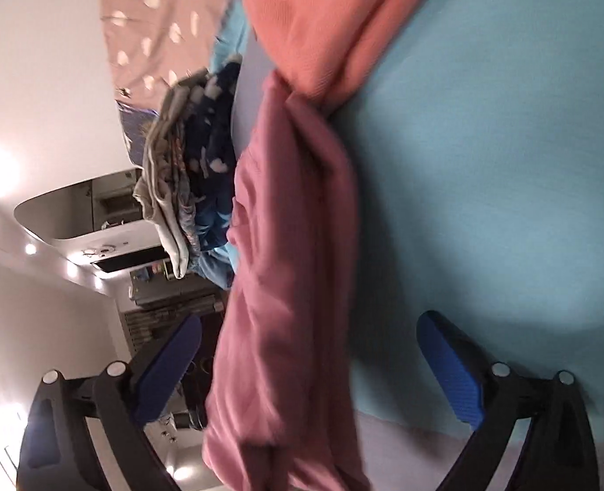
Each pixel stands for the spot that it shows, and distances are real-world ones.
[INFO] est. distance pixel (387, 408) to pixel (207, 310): 589.5 centimetres.
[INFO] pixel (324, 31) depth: 6.9 centimetres.
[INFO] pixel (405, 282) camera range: 10.0 centimetres.
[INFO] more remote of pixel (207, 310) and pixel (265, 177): Pixel (207, 310).
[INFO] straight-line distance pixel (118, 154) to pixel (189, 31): 131.0 centimetres.
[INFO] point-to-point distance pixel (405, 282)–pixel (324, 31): 9.8 centimetres.
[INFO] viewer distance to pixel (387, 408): 12.5 centimetres.
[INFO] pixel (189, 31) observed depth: 49.0 centimetres.
